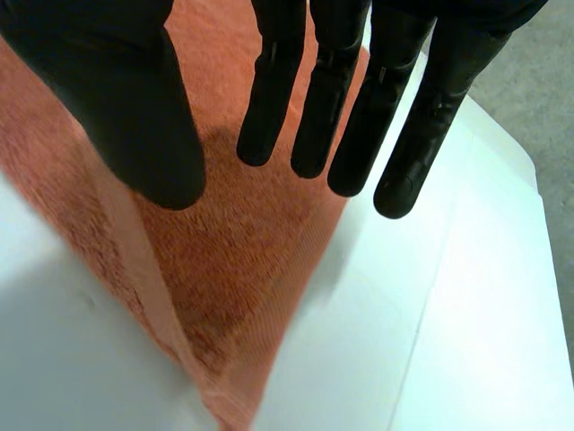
What's the depth to point (462,386) (cm)? 18.8 cm
distance from camera to point (355,396) (cm)? 15.5 cm
Work out how far point (76,355) is from the camera's viewpoint. Use cm. 11.4 cm
Is point (51,358) farther from the camera than point (51,220), or is it the other way around? Point (51,220)
Please estimate how far point (462,386) lies from point (159,410). Use cm. 15.7 cm
What's the distance from my viewpoint to point (159,410) (cm)? 11.7 cm
